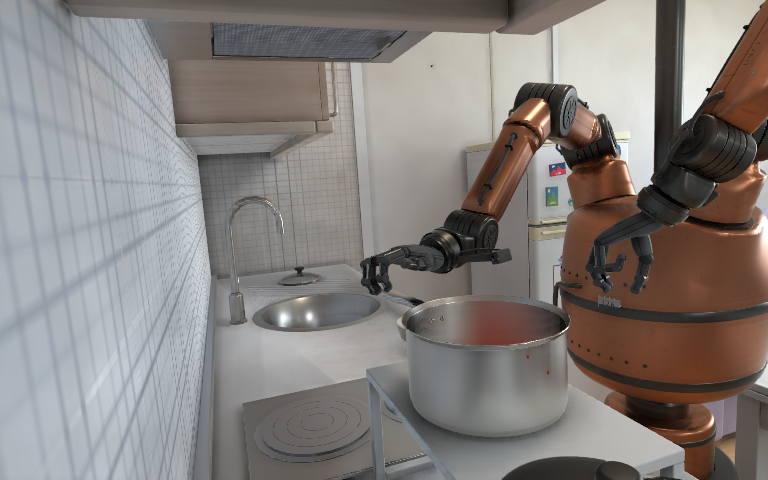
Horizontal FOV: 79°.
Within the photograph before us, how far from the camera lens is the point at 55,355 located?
0.210 meters

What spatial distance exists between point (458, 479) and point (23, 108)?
0.381m

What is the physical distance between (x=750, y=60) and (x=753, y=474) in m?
1.119

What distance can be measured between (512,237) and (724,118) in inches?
61.69

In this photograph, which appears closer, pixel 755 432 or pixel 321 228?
pixel 755 432

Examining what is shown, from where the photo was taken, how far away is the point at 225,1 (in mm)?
298

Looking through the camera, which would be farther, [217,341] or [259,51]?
[217,341]

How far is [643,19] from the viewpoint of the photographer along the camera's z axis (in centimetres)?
272.6

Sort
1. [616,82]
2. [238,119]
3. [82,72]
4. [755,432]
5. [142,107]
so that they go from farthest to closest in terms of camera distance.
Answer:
[616,82] > [755,432] > [238,119] > [142,107] > [82,72]

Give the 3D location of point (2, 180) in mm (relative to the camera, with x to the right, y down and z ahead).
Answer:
(-145, -23, 177)

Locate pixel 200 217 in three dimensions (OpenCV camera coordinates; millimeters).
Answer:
(-671, -82, 1707)

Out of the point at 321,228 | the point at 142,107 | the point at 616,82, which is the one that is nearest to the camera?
the point at 142,107

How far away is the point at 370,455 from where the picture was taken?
0.681m

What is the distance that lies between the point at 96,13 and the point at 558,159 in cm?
189.4

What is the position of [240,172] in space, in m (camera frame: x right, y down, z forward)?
(-0.638, -0.300, 2.075)

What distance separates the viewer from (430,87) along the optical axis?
2334 millimetres

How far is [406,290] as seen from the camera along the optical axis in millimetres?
2410

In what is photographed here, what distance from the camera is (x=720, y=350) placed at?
2.750 ft

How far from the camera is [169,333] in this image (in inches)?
22.76

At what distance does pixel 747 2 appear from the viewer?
298.5cm

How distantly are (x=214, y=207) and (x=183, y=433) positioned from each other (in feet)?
5.183

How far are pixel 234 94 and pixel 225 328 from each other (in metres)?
0.673

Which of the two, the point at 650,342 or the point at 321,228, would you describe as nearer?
the point at 650,342
